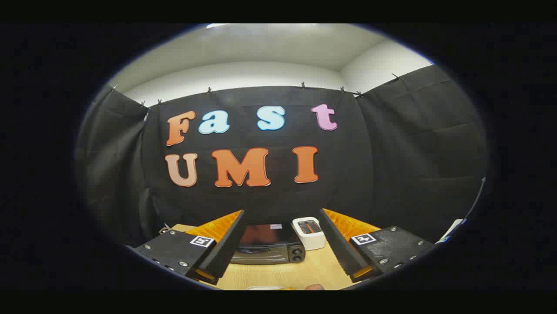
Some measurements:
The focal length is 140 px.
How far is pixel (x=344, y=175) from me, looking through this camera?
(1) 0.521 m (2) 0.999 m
2

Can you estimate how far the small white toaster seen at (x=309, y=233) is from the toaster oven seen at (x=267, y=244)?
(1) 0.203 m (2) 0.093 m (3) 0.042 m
1

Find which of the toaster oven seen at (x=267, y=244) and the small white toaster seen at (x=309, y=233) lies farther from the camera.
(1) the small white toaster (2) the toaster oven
1

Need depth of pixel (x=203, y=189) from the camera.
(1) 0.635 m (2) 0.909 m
2

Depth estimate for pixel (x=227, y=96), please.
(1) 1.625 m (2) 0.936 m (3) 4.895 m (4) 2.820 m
2

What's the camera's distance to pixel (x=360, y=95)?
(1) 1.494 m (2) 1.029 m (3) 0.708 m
2

